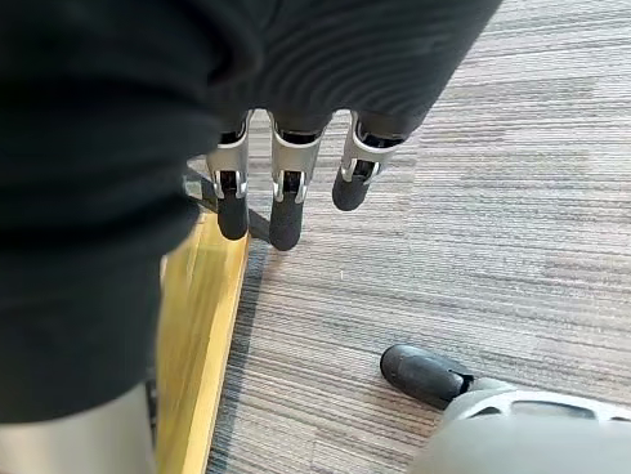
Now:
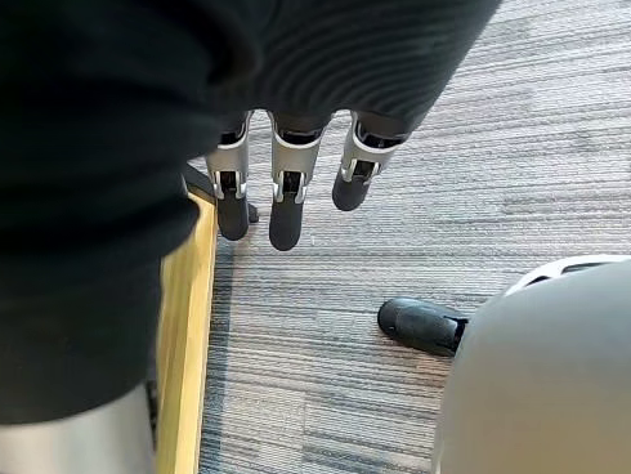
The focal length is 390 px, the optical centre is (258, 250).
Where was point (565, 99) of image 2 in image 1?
[623, 166]
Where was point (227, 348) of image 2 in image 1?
[244, 370]
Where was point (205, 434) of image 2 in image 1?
[213, 453]
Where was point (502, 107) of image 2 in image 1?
[555, 166]
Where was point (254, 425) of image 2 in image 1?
[262, 452]
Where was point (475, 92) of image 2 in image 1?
[528, 147]
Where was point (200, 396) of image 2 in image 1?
[212, 414]
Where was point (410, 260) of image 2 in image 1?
[439, 310]
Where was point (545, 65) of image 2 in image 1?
[605, 128]
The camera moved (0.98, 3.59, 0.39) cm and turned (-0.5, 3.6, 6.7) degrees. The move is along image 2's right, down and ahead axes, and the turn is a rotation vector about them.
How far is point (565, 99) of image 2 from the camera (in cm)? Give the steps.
In image 1: (623, 166)
Lens distortion: small
Without the rotation = (623, 166) rotated by (0.5, -3.6, -6.7) degrees = (569, 128)
Disparity in y = 128 - 99 = 29 px
Pixels from centre = 128 - 250 = -122 px
Depth = (focal length * move down - pixels from centre * move ahead) / disparity = (390 * 3.59 - (-122) * 0.39) / 29 = (1400.1 - (-47.58)) / 29 = 1447.68 / 29 = 49.9 cm
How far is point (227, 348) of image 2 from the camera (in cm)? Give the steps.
In image 1: (244, 370)
Lens distortion: small
Without the rotation = (244, 370) rotated by (0.5, -3.6, -6.7) degrees = (233, 369)
Disparity in y = 369 - 348 = 21 px
Pixels from centre = 369 - 250 = 119 px
Depth = (focal length * move down - pixels from centre * move ahead) / disparity = (390 * 3.59 - 119 * 0.39) / 21 = (1400.1 - 46.41) / 21 = 1353.69 / 21 = 64.5 cm
